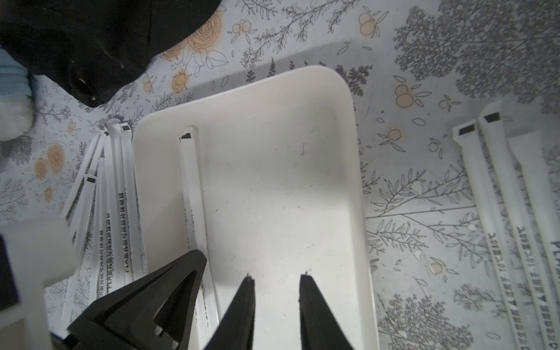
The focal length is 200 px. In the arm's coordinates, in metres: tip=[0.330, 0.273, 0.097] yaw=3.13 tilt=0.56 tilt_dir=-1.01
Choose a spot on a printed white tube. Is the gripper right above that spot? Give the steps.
Printed white tube: at (465, 133)
Going straight down, the gripper lands at: (307, 238)
Gap right in the image ≈ 0.109 m
Gap up in the image ≈ 0.078 m
Image right, in the arm's axes = (cos(yaw), sin(yaw)) = (cos(3.13), sin(3.13)) = (-1.000, 0.012)
Image up, in the arm's axes = (-sin(yaw), cos(yaw)) = (-0.012, -1.000)
Move = gap right × image right + gap up × image up = 0.109 × (-1.000, 0.012) + 0.078 × (-0.012, -1.000) = (-0.110, -0.077) m
Target = tip + move = (0.330, 0.273) + (-0.110, -0.077) = (0.220, 0.196) m
Distance to move = √((-0.110)² + (-0.077)²) = 0.134 m
Lined up (within 0.02 m)? 0.134 ≥ 0.02, so no
